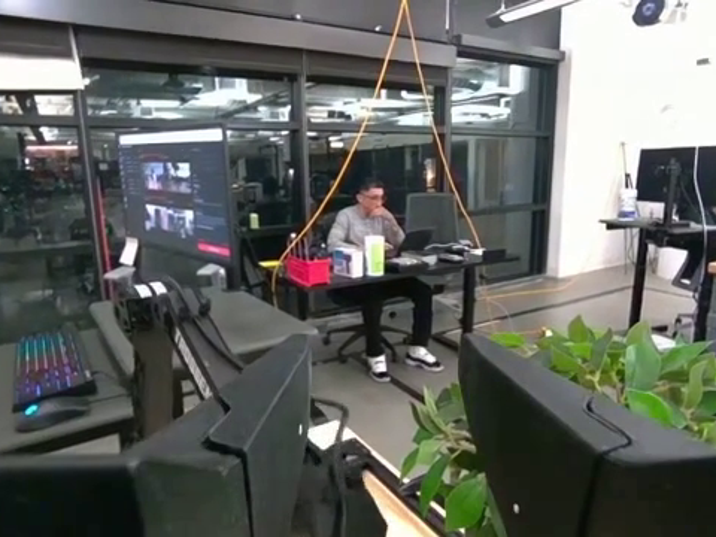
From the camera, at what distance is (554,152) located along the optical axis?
18.385 feet

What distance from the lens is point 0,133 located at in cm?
325.1

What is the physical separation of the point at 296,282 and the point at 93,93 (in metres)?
2.179

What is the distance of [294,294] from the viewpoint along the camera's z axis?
298.2 cm

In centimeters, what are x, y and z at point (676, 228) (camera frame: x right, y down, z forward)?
(199.9, -24.9, 305.2)

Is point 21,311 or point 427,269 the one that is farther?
point 21,311

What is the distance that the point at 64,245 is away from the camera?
3.552 metres

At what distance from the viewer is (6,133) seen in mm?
3266

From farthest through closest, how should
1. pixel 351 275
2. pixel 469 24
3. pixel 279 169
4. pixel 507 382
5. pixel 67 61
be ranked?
pixel 469 24
pixel 279 169
pixel 67 61
pixel 351 275
pixel 507 382

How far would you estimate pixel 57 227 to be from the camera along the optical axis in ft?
11.550

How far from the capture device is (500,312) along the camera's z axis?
4.486 meters

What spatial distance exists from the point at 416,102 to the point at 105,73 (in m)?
2.639

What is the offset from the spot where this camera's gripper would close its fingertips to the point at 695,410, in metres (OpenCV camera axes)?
(0.237, 0.085, 0.243)

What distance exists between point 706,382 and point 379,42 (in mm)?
4245

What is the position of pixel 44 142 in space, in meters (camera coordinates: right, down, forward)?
(-2.268, -0.910, 3.389)

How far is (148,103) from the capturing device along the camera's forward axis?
357.2 centimetres

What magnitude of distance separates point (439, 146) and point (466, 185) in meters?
0.665

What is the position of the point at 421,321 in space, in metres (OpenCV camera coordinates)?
(0.468, 0.393, 3.593)

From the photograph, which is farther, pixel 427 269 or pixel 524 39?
pixel 524 39

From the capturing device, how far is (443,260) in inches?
123.04

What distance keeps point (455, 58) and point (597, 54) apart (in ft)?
6.146

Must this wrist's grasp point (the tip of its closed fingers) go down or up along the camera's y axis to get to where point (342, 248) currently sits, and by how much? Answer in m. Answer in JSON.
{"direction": "up", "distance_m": 0.137}

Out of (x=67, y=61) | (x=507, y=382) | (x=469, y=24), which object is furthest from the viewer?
(x=469, y=24)

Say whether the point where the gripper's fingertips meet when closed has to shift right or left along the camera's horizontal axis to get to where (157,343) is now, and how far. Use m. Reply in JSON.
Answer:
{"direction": "left", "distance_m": 0.253}

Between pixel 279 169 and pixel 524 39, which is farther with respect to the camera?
pixel 524 39

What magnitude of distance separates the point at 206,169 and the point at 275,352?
1107mm

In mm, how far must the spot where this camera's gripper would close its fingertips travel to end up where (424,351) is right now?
3612
